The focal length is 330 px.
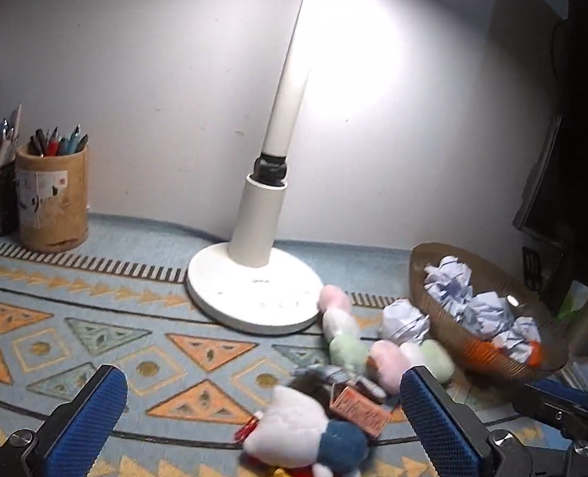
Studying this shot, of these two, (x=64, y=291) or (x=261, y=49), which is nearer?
(x=64, y=291)

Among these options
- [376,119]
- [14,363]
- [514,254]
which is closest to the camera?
[14,363]

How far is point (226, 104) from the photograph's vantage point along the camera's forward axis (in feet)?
1.231

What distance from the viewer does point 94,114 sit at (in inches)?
13.54

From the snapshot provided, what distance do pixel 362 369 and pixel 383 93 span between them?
33.5cm

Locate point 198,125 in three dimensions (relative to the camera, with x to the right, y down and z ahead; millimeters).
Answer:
(-115, -142, 380)

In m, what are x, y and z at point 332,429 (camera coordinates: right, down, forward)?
(0.027, 0.123, 0.189)

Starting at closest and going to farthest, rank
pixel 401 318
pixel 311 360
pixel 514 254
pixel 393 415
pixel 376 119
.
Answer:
pixel 393 415 → pixel 311 360 → pixel 401 318 → pixel 376 119 → pixel 514 254

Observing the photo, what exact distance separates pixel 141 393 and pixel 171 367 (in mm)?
37

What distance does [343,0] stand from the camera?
1.093 feet

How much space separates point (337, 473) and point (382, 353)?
0.124 metres

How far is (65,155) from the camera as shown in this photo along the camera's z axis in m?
0.298

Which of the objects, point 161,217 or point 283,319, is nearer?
point 283,319

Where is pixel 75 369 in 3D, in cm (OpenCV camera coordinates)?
(-17.2, 10.1, 20.5)

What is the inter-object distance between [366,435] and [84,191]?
1.257ft

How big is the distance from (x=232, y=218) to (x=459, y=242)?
37.9 centimetres

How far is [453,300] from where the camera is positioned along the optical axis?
0.379 metres

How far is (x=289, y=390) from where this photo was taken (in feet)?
0.714

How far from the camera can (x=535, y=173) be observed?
0.377 m

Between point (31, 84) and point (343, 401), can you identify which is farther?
point (31, 84)

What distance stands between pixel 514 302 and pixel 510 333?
13.0cm

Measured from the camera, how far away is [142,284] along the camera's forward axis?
1.068 ft

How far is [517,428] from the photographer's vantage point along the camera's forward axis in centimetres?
26.6
